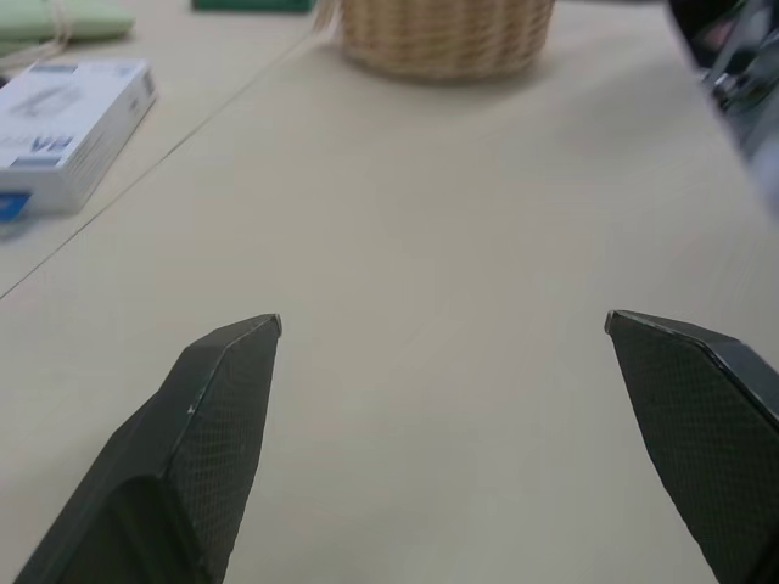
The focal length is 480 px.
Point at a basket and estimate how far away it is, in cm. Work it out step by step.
Location: (429, 39)
Opposite edges: (341, 39), (544, 39)
Span in the image = 544 - 341 = 203 px
Actual span ≈ 16.9 cm
Depth = focal length · actual span / span in the image = 480 · 16.9 / 203 = 40.0 cm
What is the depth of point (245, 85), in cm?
39.0
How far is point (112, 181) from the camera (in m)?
0.29
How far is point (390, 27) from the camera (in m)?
0.37
